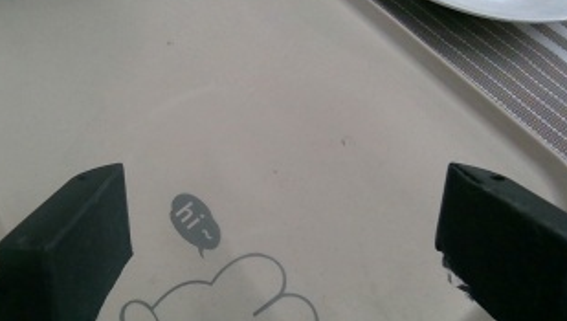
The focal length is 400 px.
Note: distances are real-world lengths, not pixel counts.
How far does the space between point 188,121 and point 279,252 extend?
88mm

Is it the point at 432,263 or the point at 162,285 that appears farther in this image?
the point at 432,263

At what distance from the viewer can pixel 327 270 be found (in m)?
0.187

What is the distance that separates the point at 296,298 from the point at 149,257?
2.70 inches

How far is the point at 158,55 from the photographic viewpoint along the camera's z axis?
0.240 meters

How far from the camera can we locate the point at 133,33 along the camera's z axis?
0.808ft

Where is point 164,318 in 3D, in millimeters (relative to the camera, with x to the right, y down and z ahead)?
(-51, 67, 164)

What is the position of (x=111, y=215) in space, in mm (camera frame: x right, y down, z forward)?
(-38, 12, 84)

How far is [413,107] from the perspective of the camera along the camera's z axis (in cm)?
24.7

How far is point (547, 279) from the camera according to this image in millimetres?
74

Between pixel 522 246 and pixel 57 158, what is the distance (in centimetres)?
19.8

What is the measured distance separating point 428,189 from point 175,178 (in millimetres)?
133

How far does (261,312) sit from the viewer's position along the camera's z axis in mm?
173

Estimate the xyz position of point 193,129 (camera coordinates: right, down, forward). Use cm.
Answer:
(-5.0, -1.7, 21.6)

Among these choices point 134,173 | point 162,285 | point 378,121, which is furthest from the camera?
point 378,121

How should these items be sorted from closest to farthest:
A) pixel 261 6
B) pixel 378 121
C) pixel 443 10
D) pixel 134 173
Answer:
pixel 134 173 < pixel 378 121 < pixel 261 6 < pixel 443 10

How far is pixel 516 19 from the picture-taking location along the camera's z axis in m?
0.252

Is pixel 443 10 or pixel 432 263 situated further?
pixel 443 10

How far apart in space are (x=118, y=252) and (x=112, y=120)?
5.57 inches

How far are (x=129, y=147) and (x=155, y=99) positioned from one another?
0.034 m

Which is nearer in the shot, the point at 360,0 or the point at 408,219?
the point at 408,219

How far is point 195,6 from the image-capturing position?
0.878 ft

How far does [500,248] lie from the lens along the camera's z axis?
0.084 m
